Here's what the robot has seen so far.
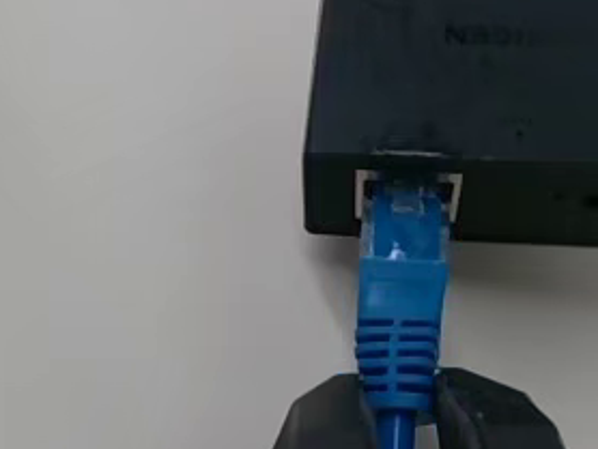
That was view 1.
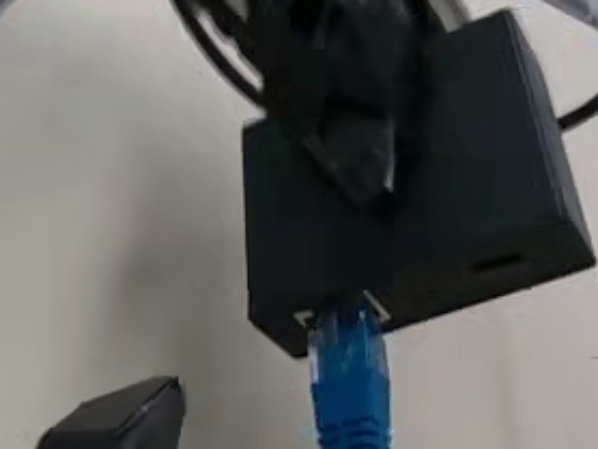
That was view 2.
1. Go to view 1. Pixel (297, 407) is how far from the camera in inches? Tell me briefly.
Measured from the camera, pixel (297, 407) is 3.4 inches away.
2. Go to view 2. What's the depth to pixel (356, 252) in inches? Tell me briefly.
The image puts pixel (356, 252) at a depth of 6.4 inches.
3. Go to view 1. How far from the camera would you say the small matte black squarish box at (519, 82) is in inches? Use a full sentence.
The small matte black squarish box at (519, 82) sits 4.2 inches from the camera.
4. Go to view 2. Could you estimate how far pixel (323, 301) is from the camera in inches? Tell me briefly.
The camera's distance to pixel (323, 301) comes out to 6.4 inches.
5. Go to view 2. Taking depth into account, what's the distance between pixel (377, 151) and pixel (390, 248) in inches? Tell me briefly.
Going straight from pixel (377, 151) to pixel (390, 248) covers 0.7 inches.
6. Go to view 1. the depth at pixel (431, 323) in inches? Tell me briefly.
Along the camera's viewing axis, pixel (431, 323) is 4.0 inches out.
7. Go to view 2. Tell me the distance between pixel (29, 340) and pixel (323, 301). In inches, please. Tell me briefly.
The distance from pixel (29, 340) to pixel (323, 301) is 4.9 inches.
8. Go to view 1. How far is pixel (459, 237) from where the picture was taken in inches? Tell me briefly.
Measured from the camera, pixel (459, 237) is 4.4 inches away.
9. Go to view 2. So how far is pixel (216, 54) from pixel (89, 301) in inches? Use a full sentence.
The actual distance between pixel (216, 54) and pixel (89, 301) is close to 3.8 inches.
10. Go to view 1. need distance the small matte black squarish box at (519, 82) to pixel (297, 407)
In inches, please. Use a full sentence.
Measured point to point, the small matte black squarish box at (519, 82) and pixel (297, 407) are 1.9 inches apart.
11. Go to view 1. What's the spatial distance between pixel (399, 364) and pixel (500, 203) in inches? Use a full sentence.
The direct distance between pixel (399, 364) and pixel (500, 203) works out to 1.0 inches.
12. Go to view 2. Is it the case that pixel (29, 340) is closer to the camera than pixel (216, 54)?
yes
